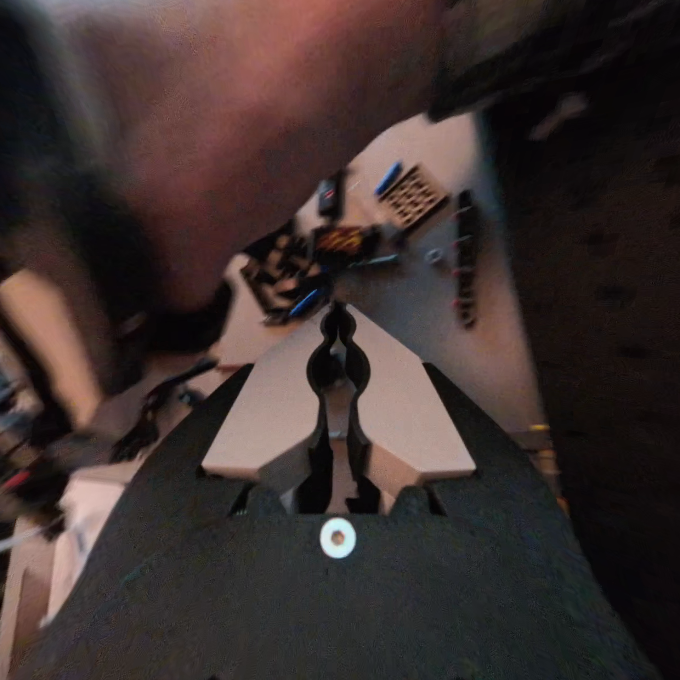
Prompt: how far away is the spot at pixel (191, 463) from the camera in this shot
In m, please.
Response: 0.065

Prompt: Does the spot at pixel (406, 134) or the spot at pixel (29, 466) sit farther from the camera?
Response: spot at pixel (406, 134)

Prompt: Estimate the camera's range to the spot at pixel (214, 163). In m, please.
Response: 0.066

